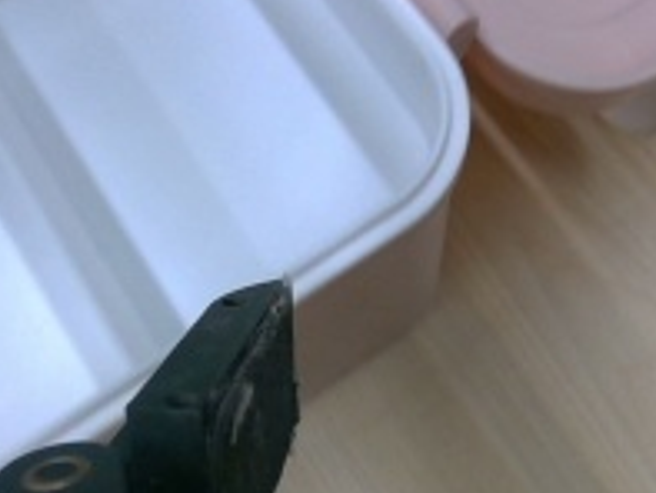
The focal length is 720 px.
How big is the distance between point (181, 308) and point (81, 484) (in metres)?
0.12

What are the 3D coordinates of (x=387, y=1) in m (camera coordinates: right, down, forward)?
(0.012, -0.047, 0.141)

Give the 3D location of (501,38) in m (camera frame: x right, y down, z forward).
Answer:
(0.035, -0.042, 0.144)

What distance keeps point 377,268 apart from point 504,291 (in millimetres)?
123

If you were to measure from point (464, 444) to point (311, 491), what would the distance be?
0.177ft

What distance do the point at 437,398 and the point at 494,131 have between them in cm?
10.2

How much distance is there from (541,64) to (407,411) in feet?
0.45

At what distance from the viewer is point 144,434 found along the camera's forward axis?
7.2 centimetres

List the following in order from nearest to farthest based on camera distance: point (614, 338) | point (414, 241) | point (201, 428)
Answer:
point (201, 428), point (414, 241), point (614, 338)

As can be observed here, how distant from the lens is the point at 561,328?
246 millimetres

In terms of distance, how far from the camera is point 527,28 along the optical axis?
15.1cm

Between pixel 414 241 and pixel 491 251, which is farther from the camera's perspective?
pixel 491 251

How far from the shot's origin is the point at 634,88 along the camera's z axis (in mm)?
144

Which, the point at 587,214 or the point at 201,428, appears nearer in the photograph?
the point at 201,428

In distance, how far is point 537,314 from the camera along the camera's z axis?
24.8 cm

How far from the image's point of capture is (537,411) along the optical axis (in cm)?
23.9

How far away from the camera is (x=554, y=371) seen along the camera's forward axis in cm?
24.2

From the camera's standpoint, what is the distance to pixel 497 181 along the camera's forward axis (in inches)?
10.38

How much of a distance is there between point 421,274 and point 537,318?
0.292 feet

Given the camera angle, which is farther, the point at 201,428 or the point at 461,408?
the point at 461,408

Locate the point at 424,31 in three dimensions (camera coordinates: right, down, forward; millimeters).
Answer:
(19, -40, 136)

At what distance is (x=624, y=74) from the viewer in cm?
14.5

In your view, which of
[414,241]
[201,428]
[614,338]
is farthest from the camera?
[614,338]
